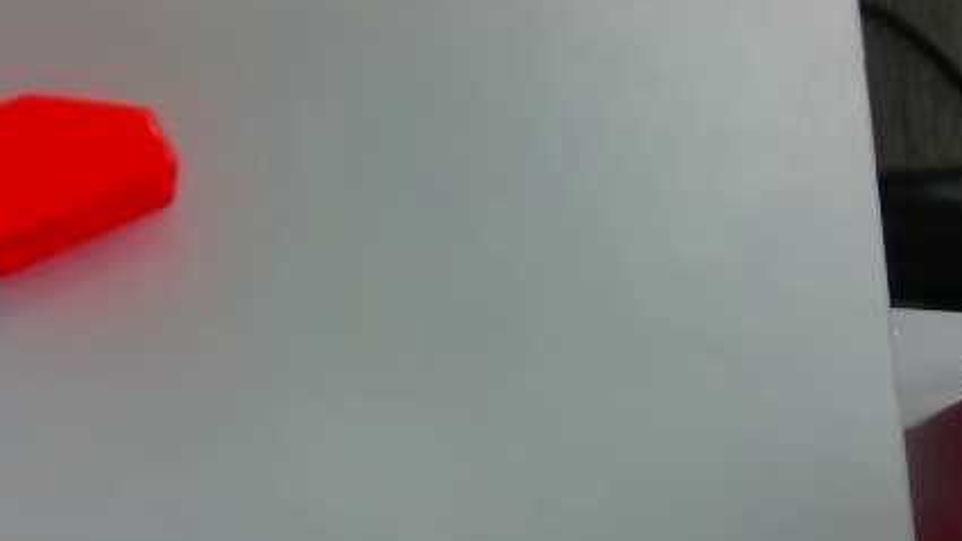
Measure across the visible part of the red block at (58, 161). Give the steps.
Real size ≈ 2.3 cm
Endpoints: (30, 96), (92, 237)
Size in pixels = √((92 − 30)² + (237 − 96)²) = 154 px
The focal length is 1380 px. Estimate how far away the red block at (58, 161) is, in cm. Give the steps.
Depth = focal length × real size ÷ size in pixels = 1380 × 2.3 ÷ 154 = 20.6 cm
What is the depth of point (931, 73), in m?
1.153
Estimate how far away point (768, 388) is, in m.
0.234
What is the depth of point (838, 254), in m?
0.242
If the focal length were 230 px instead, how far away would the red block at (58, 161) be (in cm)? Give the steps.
Depth = focal length × real size ÷ size in pixels = 230 × 2.3 ÷ 154 = 3.4 cm
